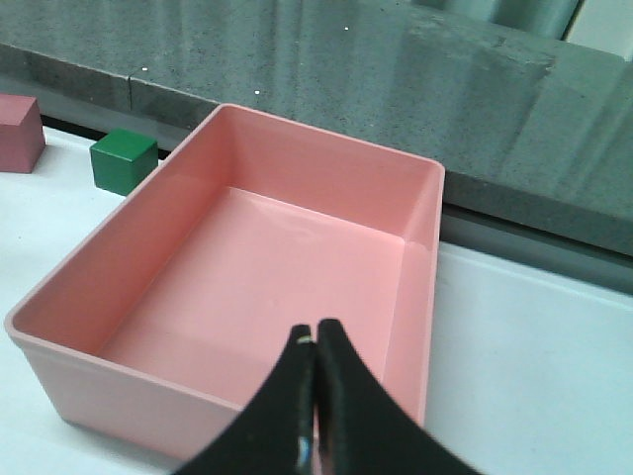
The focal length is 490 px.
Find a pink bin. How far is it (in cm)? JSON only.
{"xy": [275, 223], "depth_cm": 52.5}
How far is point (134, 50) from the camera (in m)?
0.580
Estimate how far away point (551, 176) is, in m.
0.531
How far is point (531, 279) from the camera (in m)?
0.537
